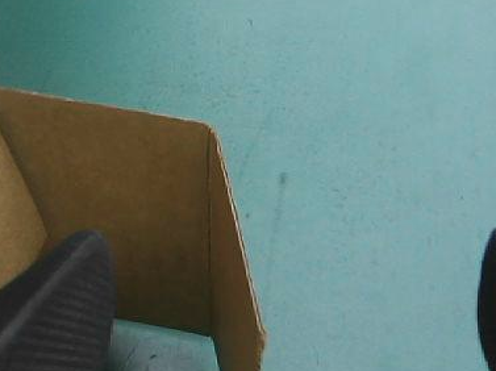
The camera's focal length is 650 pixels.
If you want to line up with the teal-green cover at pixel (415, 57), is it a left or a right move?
right
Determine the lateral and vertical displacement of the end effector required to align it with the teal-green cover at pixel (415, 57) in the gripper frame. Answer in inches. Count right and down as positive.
4.2, 3.2
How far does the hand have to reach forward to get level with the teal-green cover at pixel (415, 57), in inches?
16.6
